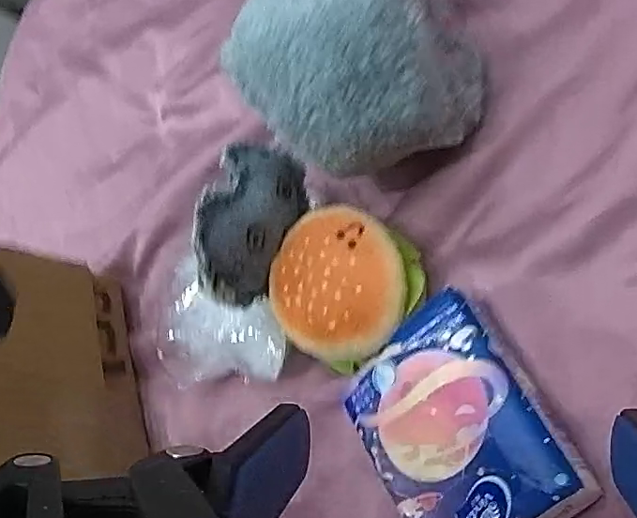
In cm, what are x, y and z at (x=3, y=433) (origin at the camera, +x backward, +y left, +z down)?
(-26.0, 13.1, 6.9)

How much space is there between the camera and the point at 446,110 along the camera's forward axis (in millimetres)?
209

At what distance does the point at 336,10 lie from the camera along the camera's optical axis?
19.9 centimetres

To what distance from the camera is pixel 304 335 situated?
0.226m

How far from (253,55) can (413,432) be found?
0.410ft

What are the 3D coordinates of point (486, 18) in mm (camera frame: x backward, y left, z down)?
(-241, -59, -88)

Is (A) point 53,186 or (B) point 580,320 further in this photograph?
(A) point 53,186

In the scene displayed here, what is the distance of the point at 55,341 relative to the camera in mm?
302

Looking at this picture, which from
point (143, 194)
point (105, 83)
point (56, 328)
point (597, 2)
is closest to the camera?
point (597, 2)

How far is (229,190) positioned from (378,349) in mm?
74

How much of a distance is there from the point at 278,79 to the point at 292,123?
1.5 centimetres

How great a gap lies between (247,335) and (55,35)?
0.381 meters

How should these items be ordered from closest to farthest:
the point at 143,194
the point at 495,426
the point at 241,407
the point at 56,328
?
the point at 495,426, the point at 241,407, the point at 56,328, the point at 143,194

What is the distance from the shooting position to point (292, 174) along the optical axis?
0.253 meters

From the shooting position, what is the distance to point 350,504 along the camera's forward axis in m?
0.223

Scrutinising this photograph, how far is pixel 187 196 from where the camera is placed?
0.332m

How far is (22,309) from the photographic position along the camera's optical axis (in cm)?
29.8

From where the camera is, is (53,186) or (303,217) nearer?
(303,217)

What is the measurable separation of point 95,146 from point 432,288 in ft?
0.904

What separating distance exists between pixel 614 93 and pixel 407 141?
0.066 metres

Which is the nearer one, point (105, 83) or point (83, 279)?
point (83, 279)

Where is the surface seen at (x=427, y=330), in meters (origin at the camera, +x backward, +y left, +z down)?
(-0.196, -0.030, 0.020)

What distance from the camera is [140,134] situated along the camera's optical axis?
1.263 feet
